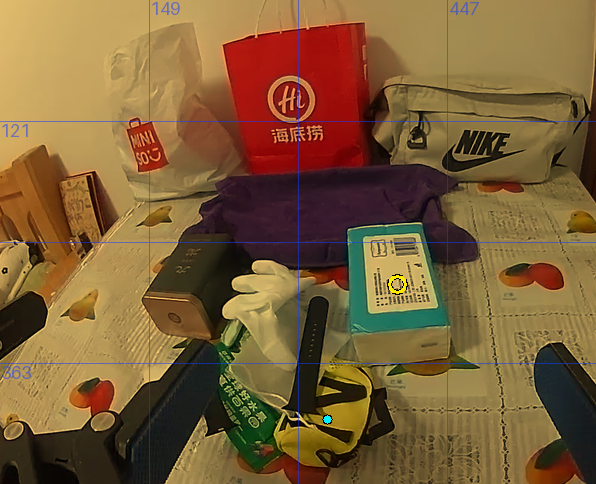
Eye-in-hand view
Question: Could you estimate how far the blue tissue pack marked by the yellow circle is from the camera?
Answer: Roughly 34.4 cm.

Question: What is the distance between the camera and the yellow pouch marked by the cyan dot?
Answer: Close to 28.7 cm.

